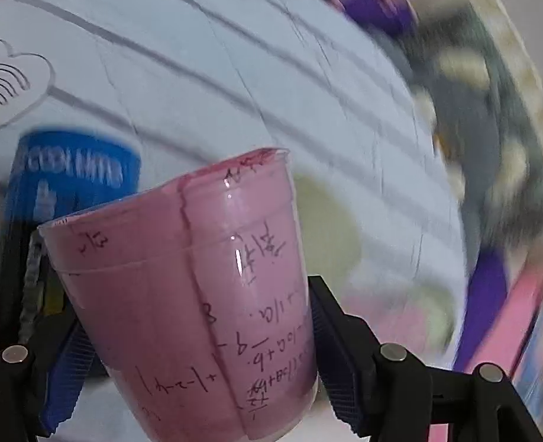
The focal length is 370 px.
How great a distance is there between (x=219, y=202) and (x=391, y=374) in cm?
5.5

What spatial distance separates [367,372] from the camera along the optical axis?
0.08 m

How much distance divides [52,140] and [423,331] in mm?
253

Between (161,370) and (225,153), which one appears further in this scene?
(225,153)

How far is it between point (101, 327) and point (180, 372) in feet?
0.07

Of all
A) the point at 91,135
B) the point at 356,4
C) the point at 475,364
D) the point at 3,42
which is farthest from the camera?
the point at 475,364

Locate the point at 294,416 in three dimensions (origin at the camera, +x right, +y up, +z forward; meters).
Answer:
(0.009, -0.055, 0.092)

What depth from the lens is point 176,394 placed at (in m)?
0.08

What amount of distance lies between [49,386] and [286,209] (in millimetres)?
68

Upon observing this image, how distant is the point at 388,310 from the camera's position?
232mm

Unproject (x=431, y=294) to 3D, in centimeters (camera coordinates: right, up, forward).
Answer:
(12.8, -5.9, 26.6)

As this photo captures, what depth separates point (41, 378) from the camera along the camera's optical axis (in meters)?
0.06

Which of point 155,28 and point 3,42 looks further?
point 155,28

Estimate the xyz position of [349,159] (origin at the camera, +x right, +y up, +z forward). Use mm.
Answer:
(69, 53, 313)

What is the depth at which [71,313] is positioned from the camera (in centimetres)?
8.7

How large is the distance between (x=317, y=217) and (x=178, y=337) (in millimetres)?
129

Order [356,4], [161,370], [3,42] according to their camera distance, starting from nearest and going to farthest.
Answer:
[161,370] → [3,42] → [356,4]

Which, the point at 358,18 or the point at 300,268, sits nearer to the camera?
the point at 300,268

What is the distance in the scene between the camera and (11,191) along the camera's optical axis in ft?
0.43

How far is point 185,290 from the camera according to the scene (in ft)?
0.23

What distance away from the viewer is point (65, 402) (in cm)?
7.1

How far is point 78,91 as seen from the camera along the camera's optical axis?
189 mm

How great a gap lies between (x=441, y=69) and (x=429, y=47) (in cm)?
10.1
